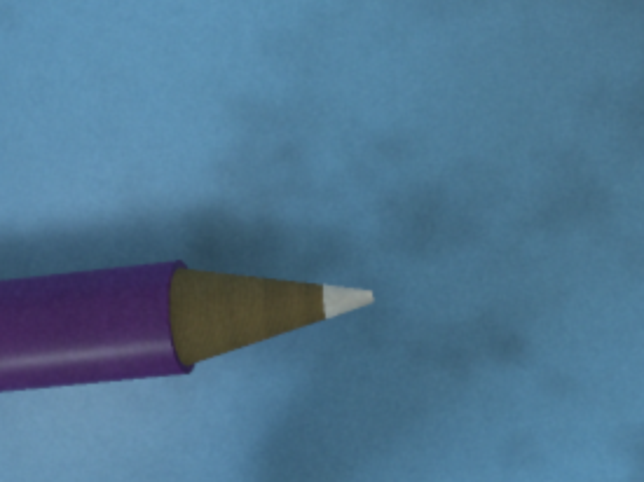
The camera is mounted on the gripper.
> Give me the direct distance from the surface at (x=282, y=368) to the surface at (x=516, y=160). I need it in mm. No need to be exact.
around 37 millimeters
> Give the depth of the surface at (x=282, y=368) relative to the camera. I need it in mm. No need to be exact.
around 87 millimeters
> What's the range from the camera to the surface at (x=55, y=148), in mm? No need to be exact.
around 78 millimeters
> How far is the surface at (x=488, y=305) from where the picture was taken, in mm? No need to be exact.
around 83 millimeters
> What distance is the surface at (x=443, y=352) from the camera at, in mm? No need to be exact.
around 86 millimeters
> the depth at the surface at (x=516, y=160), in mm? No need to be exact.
around 77 millimeters
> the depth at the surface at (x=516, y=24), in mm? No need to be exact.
around 71 millimeters
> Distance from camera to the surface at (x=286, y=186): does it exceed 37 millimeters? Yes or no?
yes
